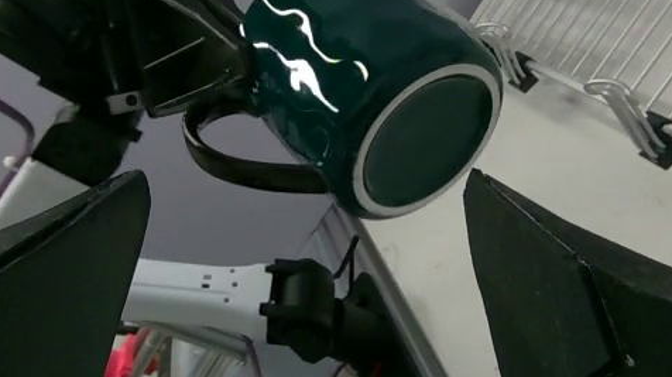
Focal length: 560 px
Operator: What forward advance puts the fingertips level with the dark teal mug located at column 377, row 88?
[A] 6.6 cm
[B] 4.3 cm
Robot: [B] 4.3 cm
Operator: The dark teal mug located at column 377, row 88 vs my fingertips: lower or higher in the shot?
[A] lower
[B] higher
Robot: [B] higher
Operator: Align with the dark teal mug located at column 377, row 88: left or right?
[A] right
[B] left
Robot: [A] right
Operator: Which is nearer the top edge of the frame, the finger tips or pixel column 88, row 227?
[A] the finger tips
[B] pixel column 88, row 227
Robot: [A] the finger tips
